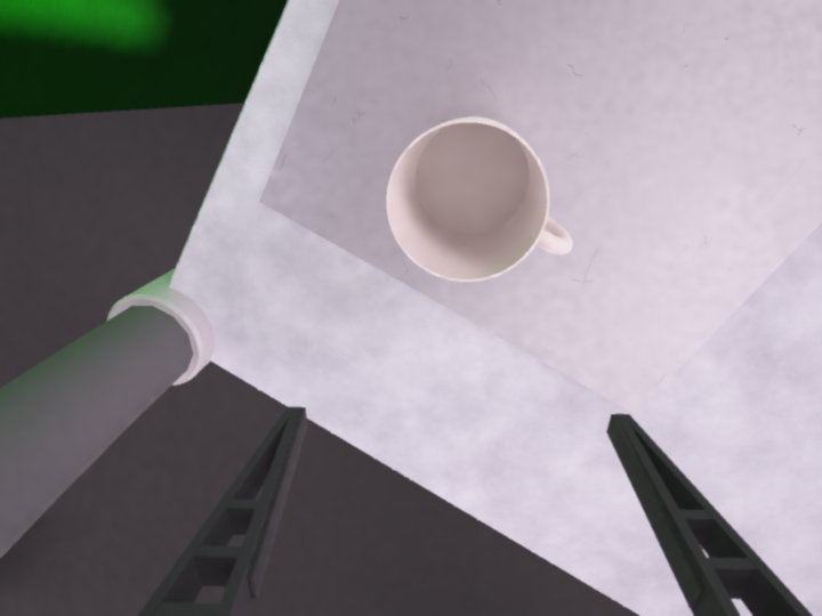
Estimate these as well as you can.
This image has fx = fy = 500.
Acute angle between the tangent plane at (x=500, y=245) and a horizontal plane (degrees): 88
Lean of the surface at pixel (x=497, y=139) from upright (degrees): 90
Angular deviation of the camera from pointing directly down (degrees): 25
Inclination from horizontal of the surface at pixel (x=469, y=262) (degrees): 88
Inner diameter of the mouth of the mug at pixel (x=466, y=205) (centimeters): 8.7
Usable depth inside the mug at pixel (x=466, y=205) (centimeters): 8.7
